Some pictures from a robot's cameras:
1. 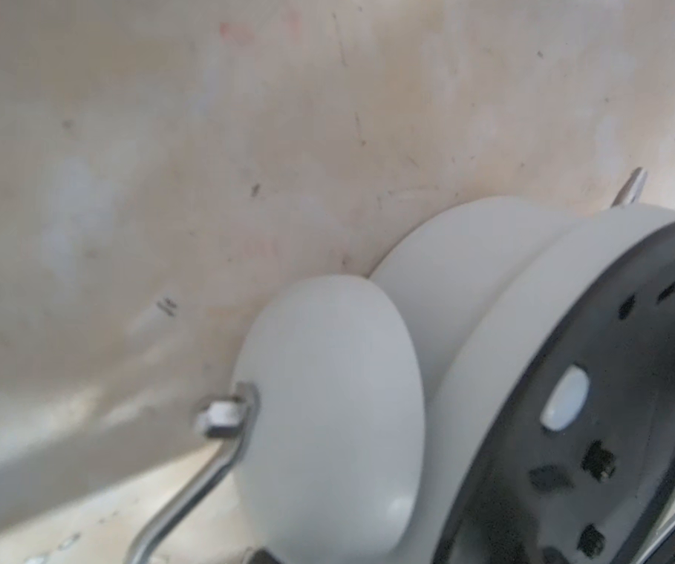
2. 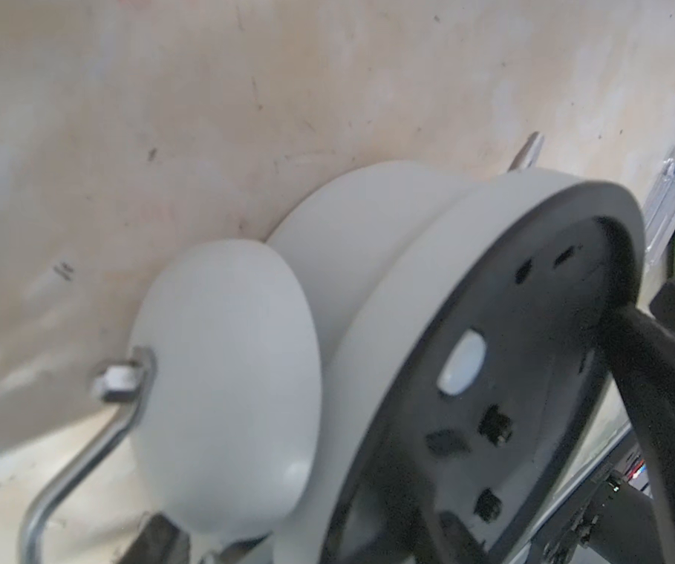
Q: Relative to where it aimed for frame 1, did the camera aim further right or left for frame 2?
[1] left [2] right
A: [2] right
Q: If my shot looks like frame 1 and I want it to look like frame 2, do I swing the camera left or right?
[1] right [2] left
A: [1] right
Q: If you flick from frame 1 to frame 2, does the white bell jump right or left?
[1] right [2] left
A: [2] left
